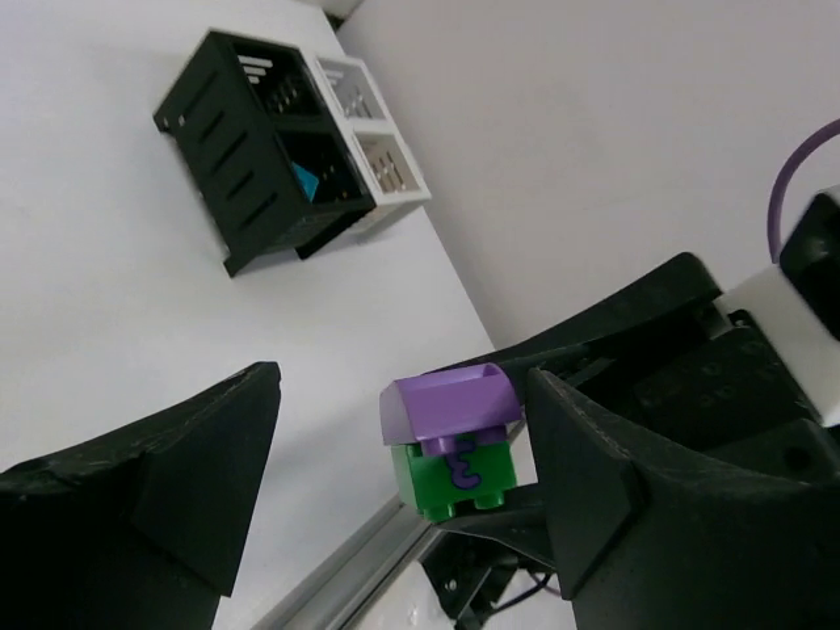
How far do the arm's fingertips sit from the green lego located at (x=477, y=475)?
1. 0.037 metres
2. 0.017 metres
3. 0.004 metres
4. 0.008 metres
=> 1
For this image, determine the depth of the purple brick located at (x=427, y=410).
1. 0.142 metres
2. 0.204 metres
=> 1
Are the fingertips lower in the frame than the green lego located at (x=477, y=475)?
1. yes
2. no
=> 2
